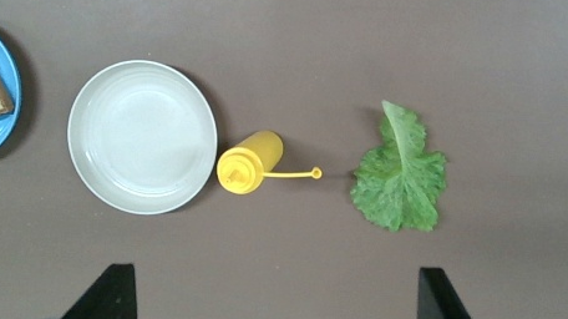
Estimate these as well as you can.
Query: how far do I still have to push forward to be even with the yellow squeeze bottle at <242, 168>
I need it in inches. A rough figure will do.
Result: Estimated 12 inches.
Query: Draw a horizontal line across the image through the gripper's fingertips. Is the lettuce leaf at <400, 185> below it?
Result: No.
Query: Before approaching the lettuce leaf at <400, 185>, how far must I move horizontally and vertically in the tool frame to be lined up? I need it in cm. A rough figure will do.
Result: Move 12 centimeters right and 9 centimeters down.
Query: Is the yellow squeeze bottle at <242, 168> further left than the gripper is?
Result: Yes.
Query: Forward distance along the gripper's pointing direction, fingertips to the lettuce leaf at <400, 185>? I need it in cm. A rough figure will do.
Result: 42 centimeters ahead.
